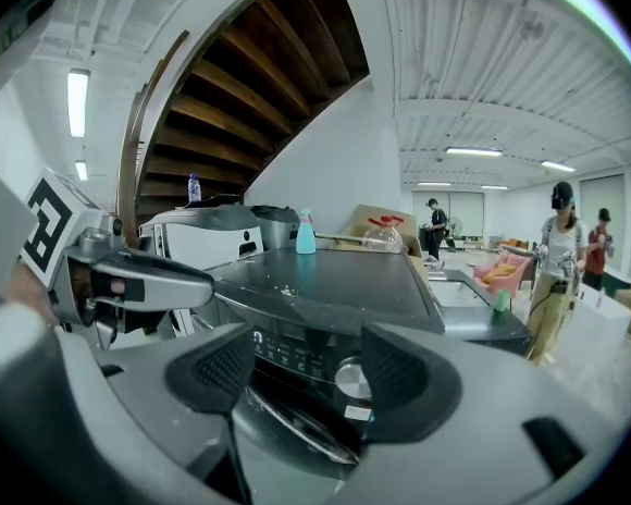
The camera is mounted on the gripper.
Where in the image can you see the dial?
(x=354, y=378)
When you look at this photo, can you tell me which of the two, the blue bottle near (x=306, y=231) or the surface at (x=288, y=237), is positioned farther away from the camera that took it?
The surface at (x=288, y=237)
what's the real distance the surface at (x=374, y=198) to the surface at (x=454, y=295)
1.12 m
